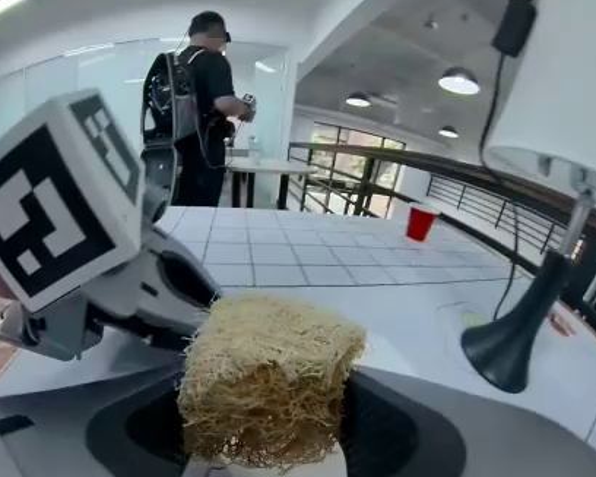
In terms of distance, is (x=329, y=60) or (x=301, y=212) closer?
(x=301, y=212)

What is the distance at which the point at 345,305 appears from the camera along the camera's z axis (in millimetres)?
242

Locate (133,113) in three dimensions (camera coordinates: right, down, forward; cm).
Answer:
(-228.1, -185.2, 247.7)

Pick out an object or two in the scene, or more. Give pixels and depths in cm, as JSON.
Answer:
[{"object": "person", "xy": [195, 95], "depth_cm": 88.4}, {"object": "scrubber", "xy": [268, 373], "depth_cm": 6.1}]

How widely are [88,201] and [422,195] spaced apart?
776.3 cm

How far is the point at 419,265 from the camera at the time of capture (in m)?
0.37

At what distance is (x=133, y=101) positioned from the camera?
2.41 metres

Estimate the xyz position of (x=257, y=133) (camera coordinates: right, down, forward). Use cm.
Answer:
(-58.6, -159.6, 319.4)

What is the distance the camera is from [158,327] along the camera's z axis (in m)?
0.11

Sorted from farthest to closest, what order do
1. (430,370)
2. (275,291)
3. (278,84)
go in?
(278,84) → (275,291) → (430,370)

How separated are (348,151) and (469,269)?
1495 millimetres

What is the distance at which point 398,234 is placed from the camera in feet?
1.66

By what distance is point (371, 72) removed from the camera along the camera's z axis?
4092 millimetres

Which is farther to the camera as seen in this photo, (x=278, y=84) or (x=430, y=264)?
(x=278, y=84)

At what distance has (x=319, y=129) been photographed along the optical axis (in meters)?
5.28

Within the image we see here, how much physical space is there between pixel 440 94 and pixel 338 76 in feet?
7.93

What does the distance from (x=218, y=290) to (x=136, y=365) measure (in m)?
0.09

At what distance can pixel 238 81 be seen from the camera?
109.60 inches
